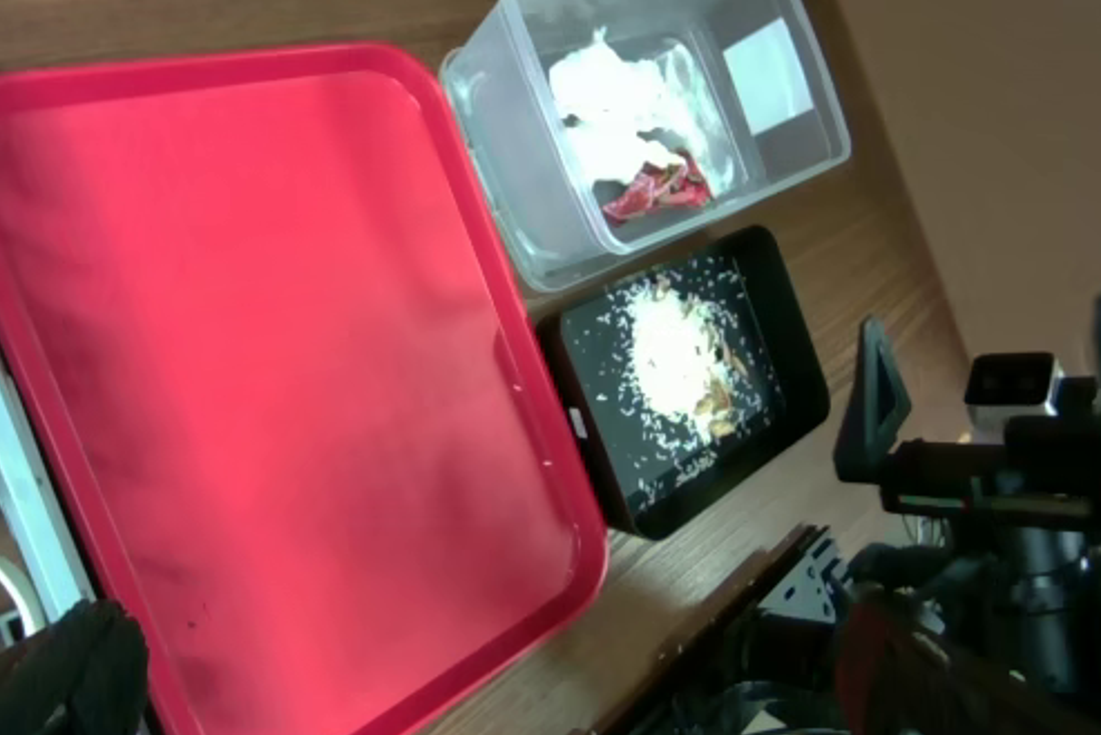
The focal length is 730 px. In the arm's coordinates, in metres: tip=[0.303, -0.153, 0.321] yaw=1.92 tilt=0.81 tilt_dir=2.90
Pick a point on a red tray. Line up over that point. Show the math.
Red tray: at (219, 220)
Going straight down, the gripper lands at: (165, 548)
Offset right in the picture ~ 0.013 m
Offset up in the picture ~ 0.184 m
Picture right, in the arm's axes = (cos(yaw), sin(yaw)) = (cos(1.92), sin(1.92)) = (-0.342, 0.940)
Picture up, in the arm's axes = (-sin(yaw), cos(yaw)) = (-0.940, -0.342)
Move = offset right * picture right + offset up * picture up = 0.013 * (-0.342, 0.940) + 0.184 * (-0.940, -0.342) = (-0.177, -0.051) m
Target = tip + move = (0.303, -0.153) + (-0.177, -0.051) = (0.126, -0.204) m
Distance to move = sqrt((-0.177)**2 + (-0.051)**2) = 0.184 m
Lined up already (within 0.02 m)? 0.184 >= 0.02, so no
